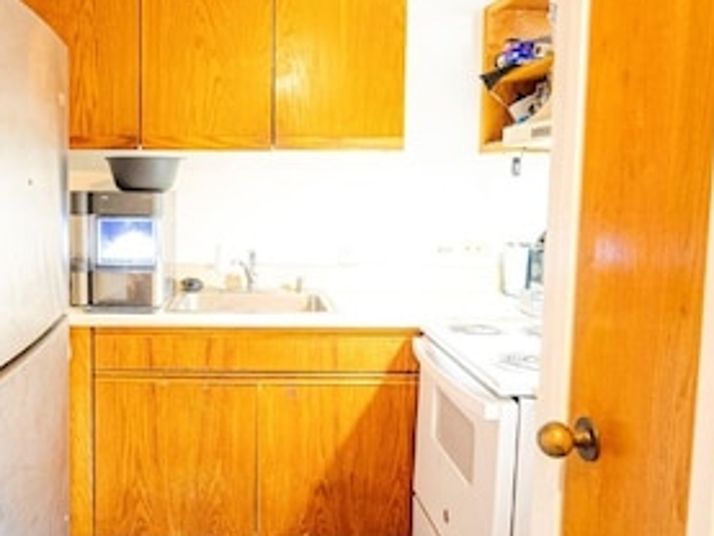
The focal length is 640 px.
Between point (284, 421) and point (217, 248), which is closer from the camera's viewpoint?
point (284, 421)

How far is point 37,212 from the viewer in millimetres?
940

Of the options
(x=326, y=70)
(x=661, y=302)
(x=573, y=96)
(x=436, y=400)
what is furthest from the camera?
(x=326, y=70)

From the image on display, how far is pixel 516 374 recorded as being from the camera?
61.5 inches

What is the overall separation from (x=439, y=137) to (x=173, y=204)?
1.08 meters

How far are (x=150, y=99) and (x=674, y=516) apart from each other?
1.93m

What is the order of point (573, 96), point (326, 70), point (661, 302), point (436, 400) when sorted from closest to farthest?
point (661, 302), point (573, 96), point (436, 400), point (326, 70)

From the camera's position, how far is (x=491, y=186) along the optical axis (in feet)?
8.68

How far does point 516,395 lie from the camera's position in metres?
1.51

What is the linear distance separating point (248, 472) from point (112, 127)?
1278mm

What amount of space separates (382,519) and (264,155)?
54.6 inches

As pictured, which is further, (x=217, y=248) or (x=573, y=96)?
(x=217, y=248)

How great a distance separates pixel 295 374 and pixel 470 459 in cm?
64

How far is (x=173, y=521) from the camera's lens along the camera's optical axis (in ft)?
6.73

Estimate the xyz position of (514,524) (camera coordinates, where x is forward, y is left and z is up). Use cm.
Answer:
(151, -32, -56)

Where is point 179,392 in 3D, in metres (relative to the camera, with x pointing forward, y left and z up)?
(2.02, 0.60, -0.41)

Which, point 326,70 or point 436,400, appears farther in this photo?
point 326,70

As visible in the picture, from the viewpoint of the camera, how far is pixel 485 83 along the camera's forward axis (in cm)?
225

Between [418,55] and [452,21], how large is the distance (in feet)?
0.59

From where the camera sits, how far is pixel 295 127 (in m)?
2.26

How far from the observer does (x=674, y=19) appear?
0.79m

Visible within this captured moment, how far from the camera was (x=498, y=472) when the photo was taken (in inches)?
59.4

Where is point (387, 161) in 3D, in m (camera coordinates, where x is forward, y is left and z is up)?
(2.58, -0.09, 0.43)
